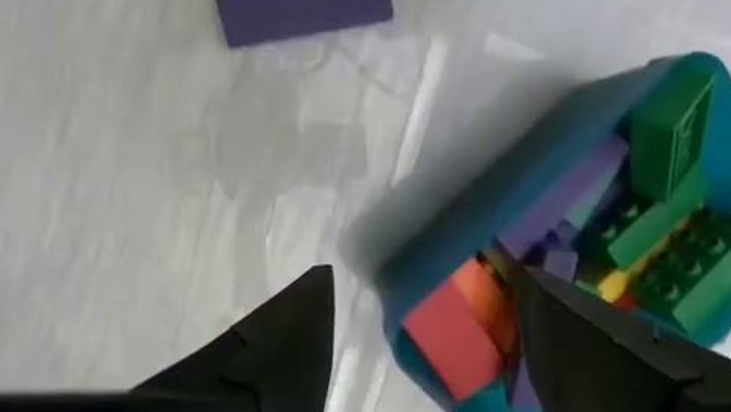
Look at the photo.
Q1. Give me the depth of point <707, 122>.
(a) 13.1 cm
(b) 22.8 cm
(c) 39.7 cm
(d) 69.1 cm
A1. b

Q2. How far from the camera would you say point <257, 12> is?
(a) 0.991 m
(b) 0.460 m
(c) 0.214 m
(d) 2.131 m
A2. c

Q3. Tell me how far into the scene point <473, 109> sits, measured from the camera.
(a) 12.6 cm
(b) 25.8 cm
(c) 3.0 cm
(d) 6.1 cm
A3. b

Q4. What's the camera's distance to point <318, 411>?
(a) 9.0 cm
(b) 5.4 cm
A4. a

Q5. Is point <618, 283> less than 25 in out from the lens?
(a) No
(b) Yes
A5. b

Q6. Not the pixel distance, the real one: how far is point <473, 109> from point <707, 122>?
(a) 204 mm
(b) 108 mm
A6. b

